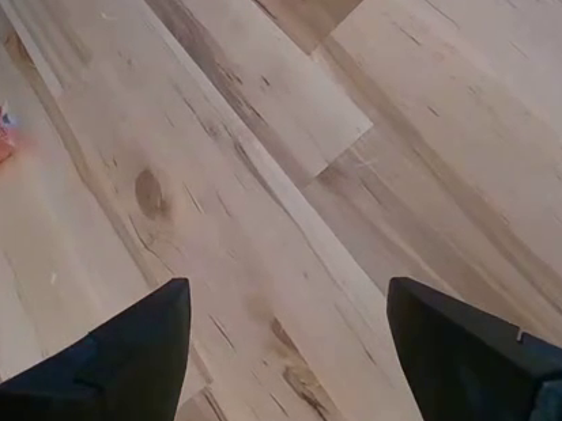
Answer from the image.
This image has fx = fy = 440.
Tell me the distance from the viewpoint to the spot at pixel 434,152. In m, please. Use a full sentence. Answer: The depth of the spot at pixel 434,152 is 0.186 metres.
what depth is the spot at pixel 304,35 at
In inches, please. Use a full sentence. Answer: The spot at pixel 304,35 appears at a camera distance of 8.6 inches.
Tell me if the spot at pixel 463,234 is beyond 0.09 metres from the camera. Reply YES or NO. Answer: YES.
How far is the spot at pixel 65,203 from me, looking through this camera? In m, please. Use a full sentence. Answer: Looking through the camera, the spot at pixel 65,203 is about 0.266 metres away.
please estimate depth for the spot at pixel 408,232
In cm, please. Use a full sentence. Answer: In this image, the depth of the spot at pixel 408,232 is roughly 18.4 centimetres.
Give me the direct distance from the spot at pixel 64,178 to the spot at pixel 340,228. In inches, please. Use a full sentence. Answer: The spot at pixel 64,178 and the spot at pixel 340,228 are 7.1 inches apart.
